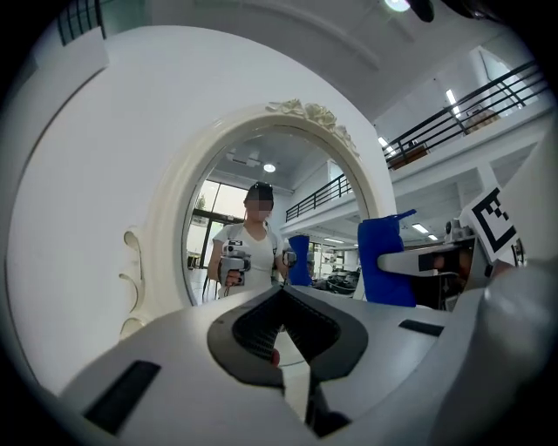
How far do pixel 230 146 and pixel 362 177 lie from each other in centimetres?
36.3

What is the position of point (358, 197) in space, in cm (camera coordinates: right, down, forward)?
(24.5, -7.6, 37.5)

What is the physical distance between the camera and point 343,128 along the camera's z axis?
12.54 inches

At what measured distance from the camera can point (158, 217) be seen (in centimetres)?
14.4

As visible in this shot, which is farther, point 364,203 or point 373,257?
point 364,203

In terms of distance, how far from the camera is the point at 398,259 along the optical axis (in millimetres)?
123

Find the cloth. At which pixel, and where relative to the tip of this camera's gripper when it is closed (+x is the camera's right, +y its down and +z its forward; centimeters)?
(377, 239), offset (12.0, -2.9, 4.1)

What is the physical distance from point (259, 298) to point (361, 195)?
40.8 cm

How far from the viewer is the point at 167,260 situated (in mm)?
141

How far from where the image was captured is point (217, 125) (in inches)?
7.86

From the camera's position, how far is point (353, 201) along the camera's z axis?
9.667 feet

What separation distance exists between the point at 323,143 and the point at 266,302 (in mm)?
425

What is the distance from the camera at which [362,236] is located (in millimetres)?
170

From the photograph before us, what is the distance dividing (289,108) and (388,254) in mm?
369

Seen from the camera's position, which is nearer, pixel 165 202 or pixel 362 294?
pixel 165 202

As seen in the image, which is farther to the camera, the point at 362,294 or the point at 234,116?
the point at 362,294

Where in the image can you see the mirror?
(253,277)

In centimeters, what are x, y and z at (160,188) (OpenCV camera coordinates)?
(-17.6, -4.9, 15.2)

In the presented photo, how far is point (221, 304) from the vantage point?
0.227ft
